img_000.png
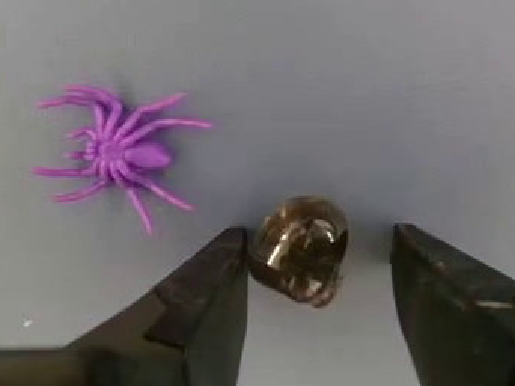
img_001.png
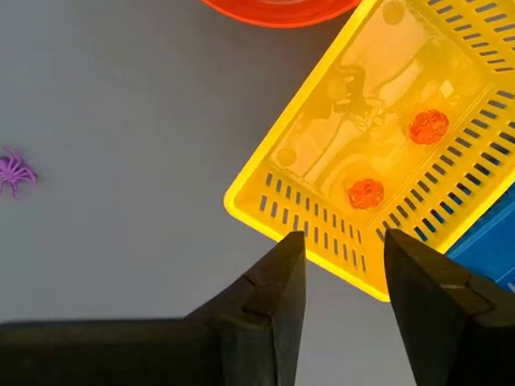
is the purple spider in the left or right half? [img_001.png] left
